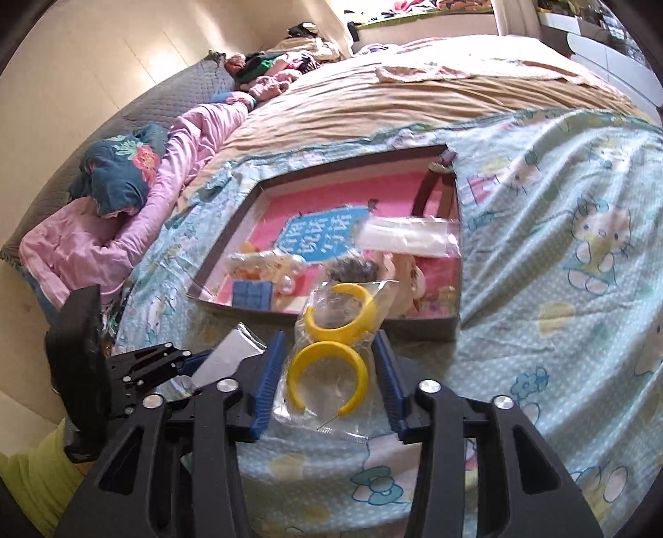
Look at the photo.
Say the depth of the point at <235, 229>. Give it in m.
0.365
distance from camera to the point at <257, 71>? Give it in m.
1.533
Range to the point at <509, 327>? Give it in m.
0.157
Which is nearer in depth, the point at <524, 317> or the point at <429, 114>?
point at <524, 317>
